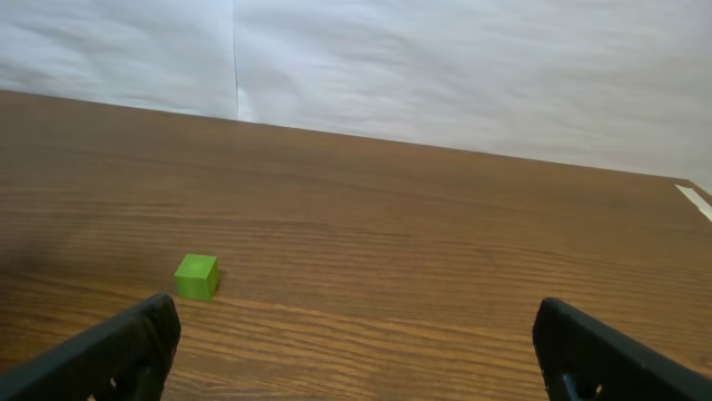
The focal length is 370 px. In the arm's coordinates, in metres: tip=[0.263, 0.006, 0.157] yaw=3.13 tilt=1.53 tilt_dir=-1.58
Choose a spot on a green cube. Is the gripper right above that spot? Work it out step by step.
Green cube: pixel (196, 273)
Going straight down, the gripper lands: below the image
Offset right in the image ≈ -0.121 m
Offset up in the image ≈ 0.157 m
Image right, in the arm's axes = (cos(yaw), sin(yaw)) = (cos(3.13), sin(3.13)) = (-1.000, 0.012)
Image up, in the arm's axes = (-sin(yaw), cos(yaw)) = (-0.012, -1.000)
Move = offset right · image right + offset up · image up = -0.121 · (-1.000, 0.012) + 0.157 · (-0.012, -1.000) = (0.119, -0.158) m
New position = tip + move = (0.263, 0.006) + (0.119, -0.158) = (0.382, -0.152) m
Distance to move = √(0.119² + (-0.158)²) = 0.198 m
Lined up (within 0.02 m)? 0.198 ≥ 0.02, so no
